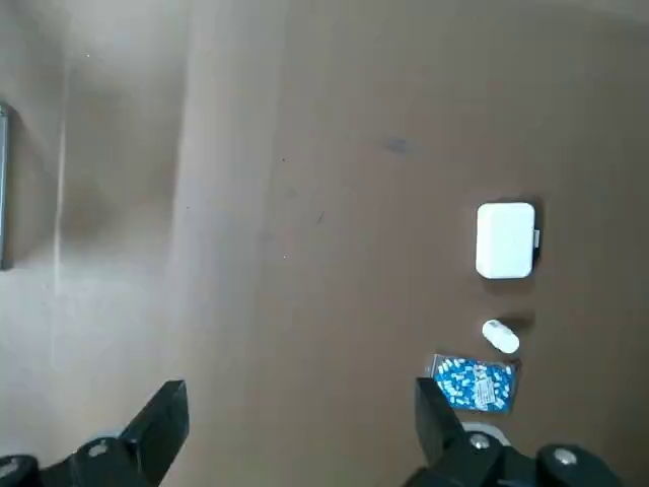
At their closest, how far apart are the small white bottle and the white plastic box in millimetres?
72 millimeters.
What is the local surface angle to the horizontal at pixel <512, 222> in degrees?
4 degrees.
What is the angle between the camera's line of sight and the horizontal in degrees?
81 degrees.
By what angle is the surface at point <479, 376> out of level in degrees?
5 degrees.
